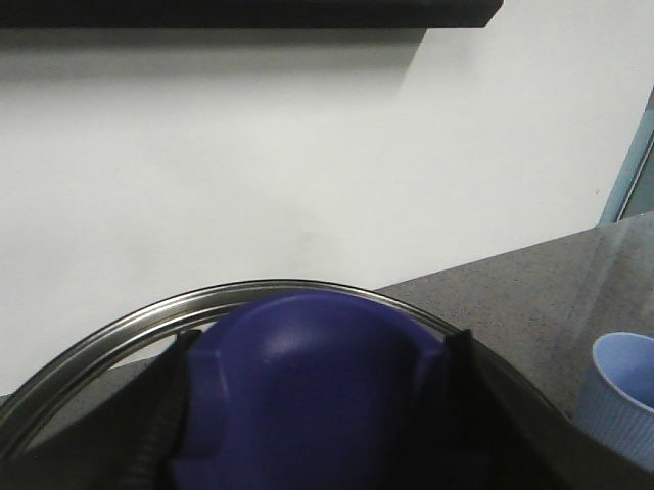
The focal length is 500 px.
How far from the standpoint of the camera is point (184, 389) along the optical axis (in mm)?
99

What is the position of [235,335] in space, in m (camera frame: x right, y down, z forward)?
(-0.020, 0.024, 0.107)

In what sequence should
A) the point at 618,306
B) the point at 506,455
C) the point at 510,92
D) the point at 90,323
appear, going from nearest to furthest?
the point at 506,455 → the point at 90,323 → the point at 510,92 → the point at 618,306

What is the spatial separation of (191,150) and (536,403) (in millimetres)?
340

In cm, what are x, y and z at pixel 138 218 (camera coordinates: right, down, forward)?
(-14.5, -0.4, 38.9)

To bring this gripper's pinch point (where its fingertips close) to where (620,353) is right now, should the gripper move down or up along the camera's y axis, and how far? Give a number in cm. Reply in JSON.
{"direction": "down", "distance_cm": 6.7}

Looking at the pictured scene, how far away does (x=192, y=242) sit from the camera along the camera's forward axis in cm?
42.4

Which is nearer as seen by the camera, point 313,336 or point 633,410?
point 313,336

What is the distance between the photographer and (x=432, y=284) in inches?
23.19

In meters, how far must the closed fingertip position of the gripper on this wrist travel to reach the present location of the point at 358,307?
0.016

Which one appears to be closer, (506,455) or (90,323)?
(506,455)

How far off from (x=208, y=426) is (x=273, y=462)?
0.059 feet

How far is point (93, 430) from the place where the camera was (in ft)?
0.237

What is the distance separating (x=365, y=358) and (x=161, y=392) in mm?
45

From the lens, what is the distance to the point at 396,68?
441mm

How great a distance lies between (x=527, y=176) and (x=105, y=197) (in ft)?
1.554

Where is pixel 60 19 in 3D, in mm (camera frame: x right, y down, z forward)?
(-133, -102, 253)

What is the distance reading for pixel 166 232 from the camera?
40.6 cm

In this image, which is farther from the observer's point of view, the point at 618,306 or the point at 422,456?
the point at 618,306

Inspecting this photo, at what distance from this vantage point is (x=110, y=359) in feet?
0.506

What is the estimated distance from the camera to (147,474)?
0.082 m

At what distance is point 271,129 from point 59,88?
152 millimetres

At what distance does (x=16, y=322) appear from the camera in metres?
0.383

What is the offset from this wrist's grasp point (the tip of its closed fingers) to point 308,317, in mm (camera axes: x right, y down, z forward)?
(-4, -11, 1)

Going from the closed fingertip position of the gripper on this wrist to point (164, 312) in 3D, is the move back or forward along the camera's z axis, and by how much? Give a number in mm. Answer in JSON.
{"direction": "forward", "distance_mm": 51}

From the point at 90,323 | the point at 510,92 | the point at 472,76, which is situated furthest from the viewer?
the point at 510,92
